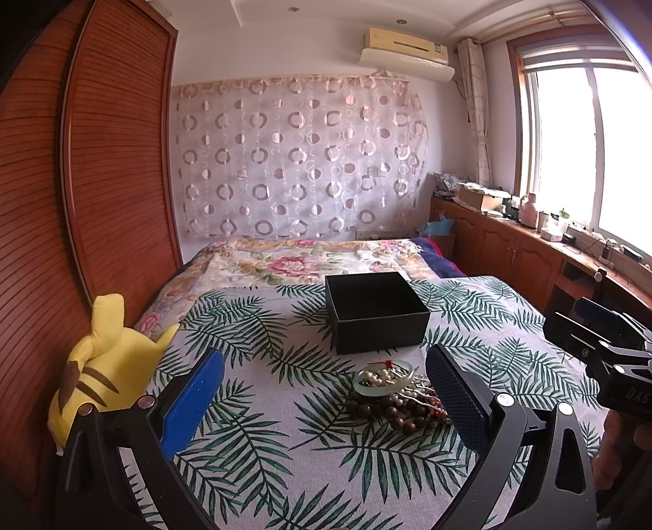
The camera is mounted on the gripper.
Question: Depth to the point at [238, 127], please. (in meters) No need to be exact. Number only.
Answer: 1.8

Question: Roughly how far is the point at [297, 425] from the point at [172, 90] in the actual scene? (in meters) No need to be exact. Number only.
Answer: 2.6

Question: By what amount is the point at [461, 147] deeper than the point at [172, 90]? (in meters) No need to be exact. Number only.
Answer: 0.5

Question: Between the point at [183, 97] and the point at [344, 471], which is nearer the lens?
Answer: point at [344, 471]

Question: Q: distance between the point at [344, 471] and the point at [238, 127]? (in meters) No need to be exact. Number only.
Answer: 2.3

